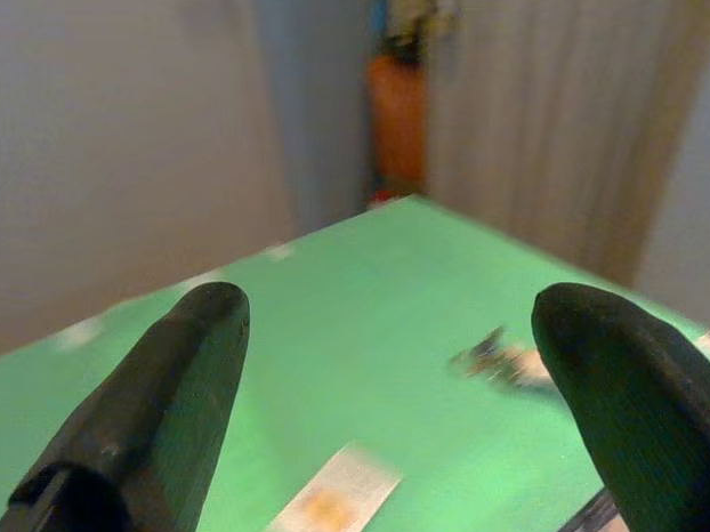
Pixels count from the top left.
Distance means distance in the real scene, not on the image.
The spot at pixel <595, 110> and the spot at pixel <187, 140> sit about 76.5 cm from each other.
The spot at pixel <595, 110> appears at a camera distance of 80.5 cm.
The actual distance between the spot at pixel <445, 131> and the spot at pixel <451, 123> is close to 2.3 cm.
